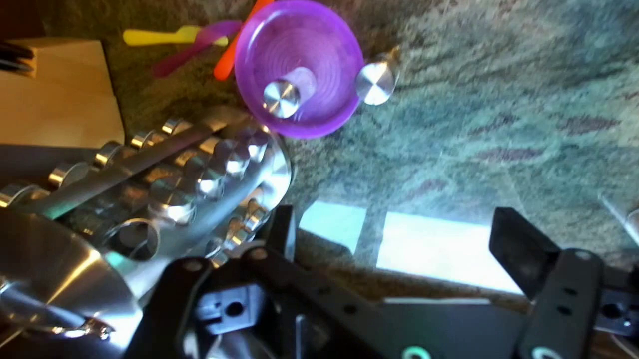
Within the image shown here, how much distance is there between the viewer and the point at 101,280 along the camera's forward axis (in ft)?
1.02

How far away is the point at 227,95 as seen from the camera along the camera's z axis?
562 millimetres

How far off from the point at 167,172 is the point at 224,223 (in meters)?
0.10

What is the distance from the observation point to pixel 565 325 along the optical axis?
3.10 inches

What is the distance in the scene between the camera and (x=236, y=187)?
1.499 ft

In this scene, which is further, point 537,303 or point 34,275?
point 34,275

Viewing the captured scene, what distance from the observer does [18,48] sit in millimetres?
465

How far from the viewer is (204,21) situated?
1.713 feet

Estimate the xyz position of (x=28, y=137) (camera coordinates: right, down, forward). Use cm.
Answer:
(-38.3, -5.7, 47.8)

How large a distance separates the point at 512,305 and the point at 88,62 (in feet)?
2.52

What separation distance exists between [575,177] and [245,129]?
0.45 meters

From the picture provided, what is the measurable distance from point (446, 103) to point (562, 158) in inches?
6.51

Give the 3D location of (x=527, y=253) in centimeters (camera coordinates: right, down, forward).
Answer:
(7.3, 2.6, 13.1)

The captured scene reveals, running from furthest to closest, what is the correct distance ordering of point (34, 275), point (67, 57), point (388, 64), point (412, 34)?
1. point (67, 57)
2. point (412, 34)
3. point (388, 64)
4. point (34, 275)

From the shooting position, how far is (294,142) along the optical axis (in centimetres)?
56.8

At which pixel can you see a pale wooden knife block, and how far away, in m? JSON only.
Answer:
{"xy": [59, 94], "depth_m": 0.517}

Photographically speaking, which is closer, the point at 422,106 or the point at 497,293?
the point at 422,106

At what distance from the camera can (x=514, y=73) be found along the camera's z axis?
44.7 cm
